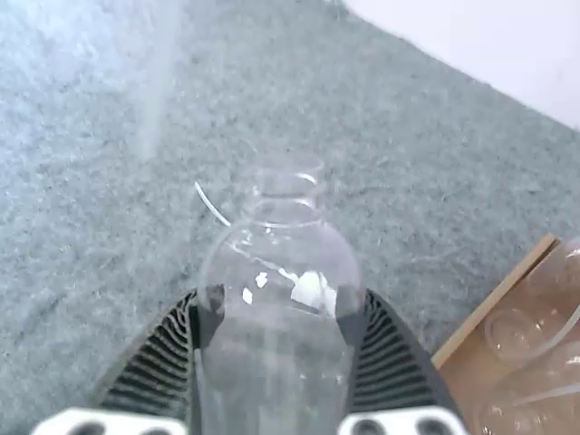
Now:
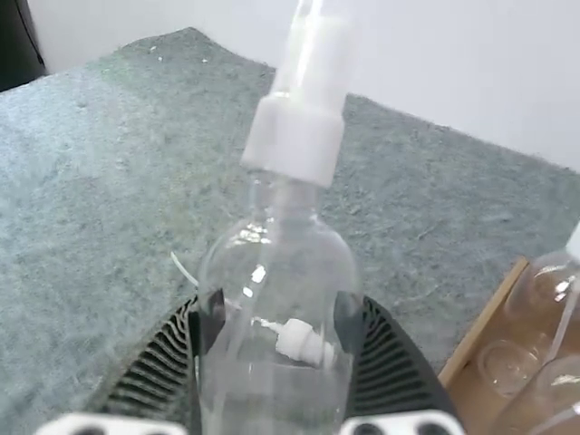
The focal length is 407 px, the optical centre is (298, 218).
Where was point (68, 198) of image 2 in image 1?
[91, 111]
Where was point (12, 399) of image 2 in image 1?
[37, 304]
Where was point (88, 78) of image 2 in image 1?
out of view
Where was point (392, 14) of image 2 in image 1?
out of view
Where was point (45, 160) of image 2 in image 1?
[68, 68]
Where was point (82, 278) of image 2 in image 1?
[105, 196]
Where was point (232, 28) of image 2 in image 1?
out of view
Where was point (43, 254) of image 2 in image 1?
[65, 166]
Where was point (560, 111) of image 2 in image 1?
out of view
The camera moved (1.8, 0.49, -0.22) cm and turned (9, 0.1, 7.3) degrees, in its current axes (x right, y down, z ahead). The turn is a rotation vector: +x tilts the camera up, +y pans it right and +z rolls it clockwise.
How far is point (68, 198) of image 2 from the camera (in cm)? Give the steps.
Same point in image 1: (91, 111)
Lens distortion: small
With the camera's turn undone = (91, 111) rotated by (-9, -0.1, -7.3) degrees = (87, 203)
Shift in x = 87 - 68 = 19 px
Pixels from centre = 87 - 298 = -211 px
Depth = (focal length * move right - pixels from centre * move ahead) / shift = (407 * 1.8 - (-211) * (-0.22)) / 19 = (732.6 - 46.42) / 19 = 686.18 / 19 = 36.1 cm
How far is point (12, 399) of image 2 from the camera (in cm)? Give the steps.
Same point in image 1: (37, 304)
Lens distortion: small
With the camera's turn undone = (37, 304) rotated by (-9, -0.1, -7.3) degrees = (40, 409)
Shift in x = 40 - 12 = 28 px
Pixels from centre = 40 - 298 = -258 px
Depth = (focal length * move right - pixels from centre * move ahead) / shift = (407 * 1.8 - (-258) * (-0.22)) / 28 = (732.6 - 56.76) / 28 = 675.84 / 28 = 24.1 cm
